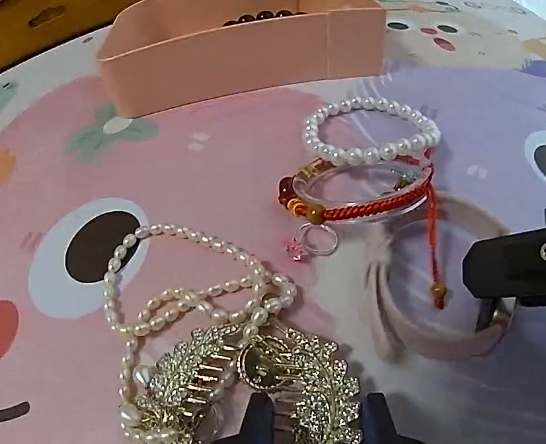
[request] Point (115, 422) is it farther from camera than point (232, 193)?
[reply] No.
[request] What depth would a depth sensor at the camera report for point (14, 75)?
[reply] Depth: 0.382 meters.
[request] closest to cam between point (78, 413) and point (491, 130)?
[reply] The nearer one is point (78, 413).
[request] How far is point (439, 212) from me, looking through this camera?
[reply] Estimated at 0.170 meters.
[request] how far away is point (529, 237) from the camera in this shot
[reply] It's roughly 0.099 meters from the lens.
